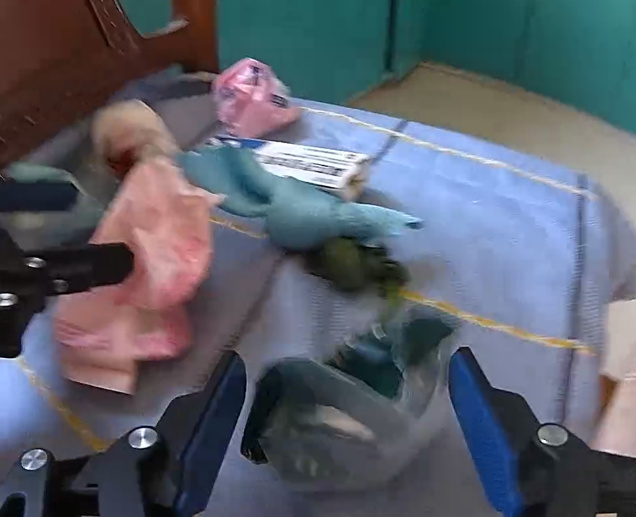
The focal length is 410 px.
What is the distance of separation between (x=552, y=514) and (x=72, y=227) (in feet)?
0.98

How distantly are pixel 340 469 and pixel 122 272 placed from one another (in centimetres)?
11.5

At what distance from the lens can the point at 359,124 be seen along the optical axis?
34.2 cm

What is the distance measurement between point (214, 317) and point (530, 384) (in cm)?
16.0

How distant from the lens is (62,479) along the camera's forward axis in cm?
6.4

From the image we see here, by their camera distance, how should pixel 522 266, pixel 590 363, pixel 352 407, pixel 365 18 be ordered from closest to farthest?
pixel 352 407 → pixel 590 363 → pixel 522 266 → pixel 365 18

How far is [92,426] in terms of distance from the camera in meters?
0.16

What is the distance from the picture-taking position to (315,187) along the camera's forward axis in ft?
0.79

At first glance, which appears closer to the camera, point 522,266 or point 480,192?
point 522,266

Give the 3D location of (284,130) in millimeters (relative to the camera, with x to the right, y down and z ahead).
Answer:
(-30, -109, 337)

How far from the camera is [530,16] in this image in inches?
46.28

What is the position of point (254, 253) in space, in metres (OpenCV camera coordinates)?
(-0.038, -0.003, 0.238)

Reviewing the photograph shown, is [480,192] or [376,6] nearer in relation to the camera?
[480,192]

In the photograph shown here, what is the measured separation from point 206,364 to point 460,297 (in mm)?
134

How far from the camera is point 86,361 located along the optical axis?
16.3cm

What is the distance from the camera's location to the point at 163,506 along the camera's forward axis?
6.0 cm

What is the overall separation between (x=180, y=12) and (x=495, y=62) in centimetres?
144.9

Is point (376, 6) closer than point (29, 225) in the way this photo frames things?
No

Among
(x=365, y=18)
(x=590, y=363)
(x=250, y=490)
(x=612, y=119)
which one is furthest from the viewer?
(x=612, y=119)

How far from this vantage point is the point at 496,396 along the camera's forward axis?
87 mm

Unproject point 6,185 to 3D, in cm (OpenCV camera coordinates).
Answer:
(-17.3, -3.9, 17.2)

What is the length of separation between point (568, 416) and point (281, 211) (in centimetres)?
17.6

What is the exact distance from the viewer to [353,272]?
20.6 cm
